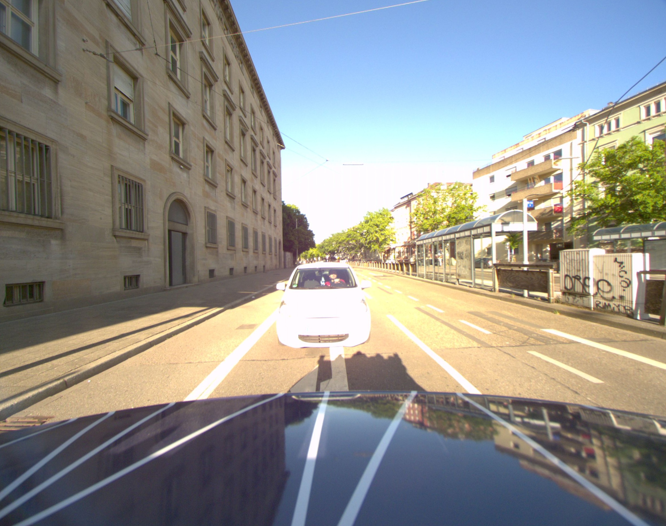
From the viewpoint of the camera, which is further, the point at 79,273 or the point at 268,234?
the point at 268,234

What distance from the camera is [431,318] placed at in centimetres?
689

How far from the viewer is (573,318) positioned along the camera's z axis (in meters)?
6.16

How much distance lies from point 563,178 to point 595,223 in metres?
6.39

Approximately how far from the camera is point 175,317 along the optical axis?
24.0 ft

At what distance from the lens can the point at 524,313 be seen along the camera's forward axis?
283 inches

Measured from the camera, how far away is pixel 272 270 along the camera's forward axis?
33.3m

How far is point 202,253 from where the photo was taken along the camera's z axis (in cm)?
1499

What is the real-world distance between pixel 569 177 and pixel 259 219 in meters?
35.4

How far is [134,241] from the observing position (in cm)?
959

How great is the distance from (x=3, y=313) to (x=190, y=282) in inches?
318

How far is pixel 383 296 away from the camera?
36.4 feet

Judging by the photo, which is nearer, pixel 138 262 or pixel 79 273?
pixel 79 273

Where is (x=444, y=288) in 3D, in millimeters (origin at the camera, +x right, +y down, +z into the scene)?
(5354, 1245, 12558)

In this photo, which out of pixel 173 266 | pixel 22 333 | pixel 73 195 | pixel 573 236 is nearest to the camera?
pixel 22 333

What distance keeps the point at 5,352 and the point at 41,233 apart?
3.57 metres

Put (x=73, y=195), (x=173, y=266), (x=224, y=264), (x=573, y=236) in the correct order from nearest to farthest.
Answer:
1. (x=73, y=195)
2. (x=173, y=266)
3. (x=224, y=264)
4. (x=573, y=236)

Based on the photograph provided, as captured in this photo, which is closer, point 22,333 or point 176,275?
point 22,333

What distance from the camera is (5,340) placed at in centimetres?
498

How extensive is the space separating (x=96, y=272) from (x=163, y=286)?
3372 mm

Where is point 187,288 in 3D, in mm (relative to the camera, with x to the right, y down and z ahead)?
(-7463, 1305, 12939)

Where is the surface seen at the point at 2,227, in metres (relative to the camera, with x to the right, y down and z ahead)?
(-7.47, -0.79, 5.62)

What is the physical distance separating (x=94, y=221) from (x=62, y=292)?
2342mm
